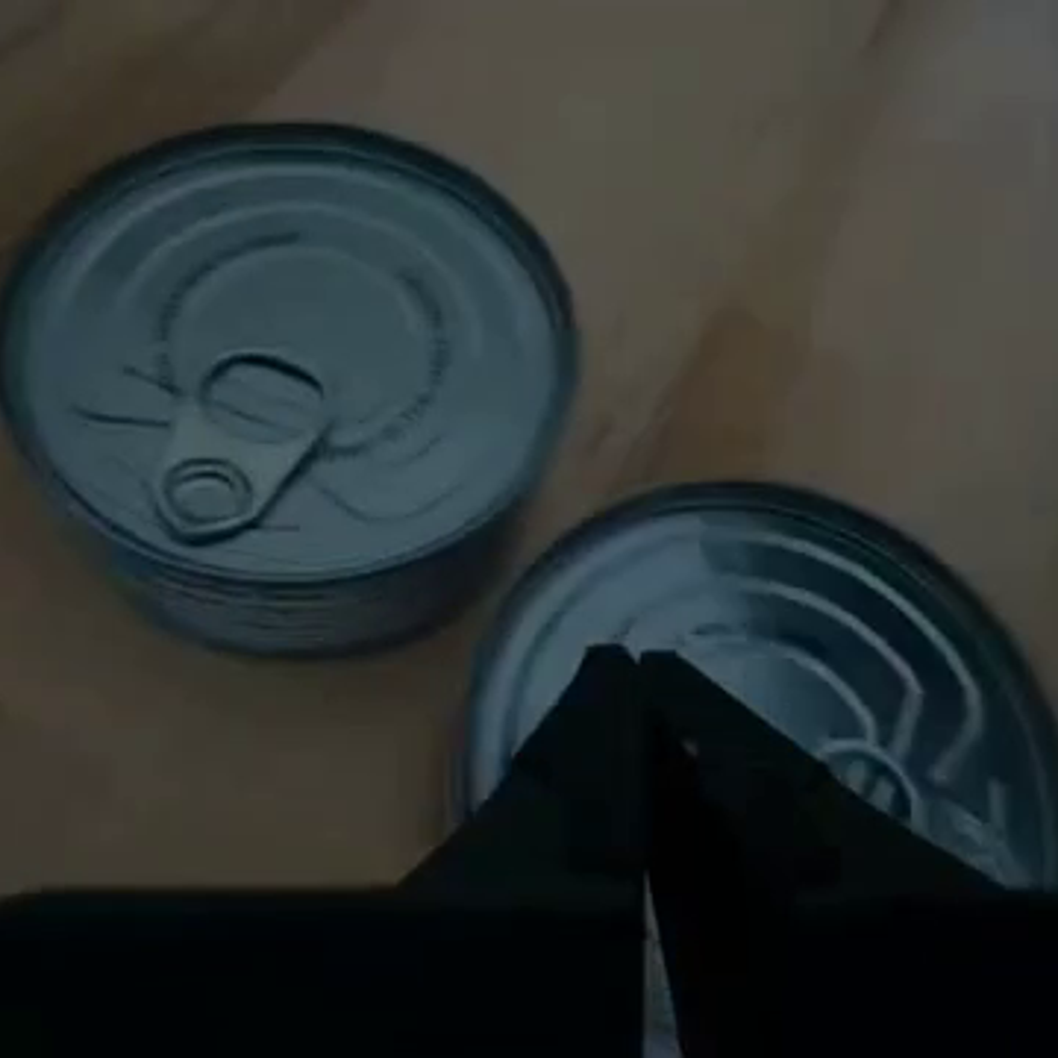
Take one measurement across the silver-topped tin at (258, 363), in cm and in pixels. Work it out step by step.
Physical size ~ 8.2 cm
Edge pixels: (39, 239), (512, 507)
Apparent size = sqrt((512 - 39)**2 + (507 - 239)**2) = 544 px
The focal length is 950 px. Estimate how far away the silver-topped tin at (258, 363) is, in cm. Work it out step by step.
Depth = focal length * physical size / apparent size = 950 * 8.2 / 544 = 14.3 cm
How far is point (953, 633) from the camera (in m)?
0.136
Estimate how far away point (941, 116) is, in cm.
24.5
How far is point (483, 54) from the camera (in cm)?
22.6
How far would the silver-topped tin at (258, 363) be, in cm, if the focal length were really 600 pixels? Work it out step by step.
Depth = focal length * physical size / apparent size = 600 * 8.2 / 544 = 9.0 cm
